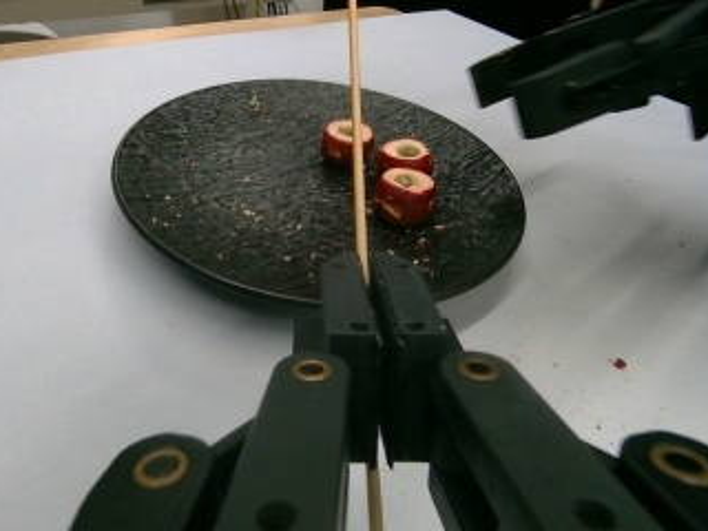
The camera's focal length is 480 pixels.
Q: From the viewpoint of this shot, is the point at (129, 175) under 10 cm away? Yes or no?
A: No.
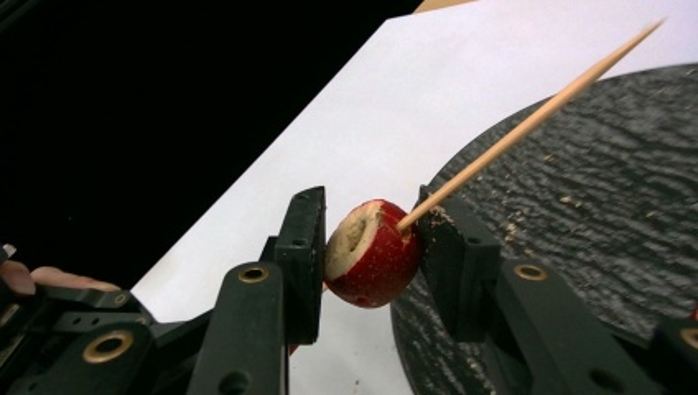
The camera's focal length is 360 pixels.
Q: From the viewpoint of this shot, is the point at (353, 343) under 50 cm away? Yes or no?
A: Yes.
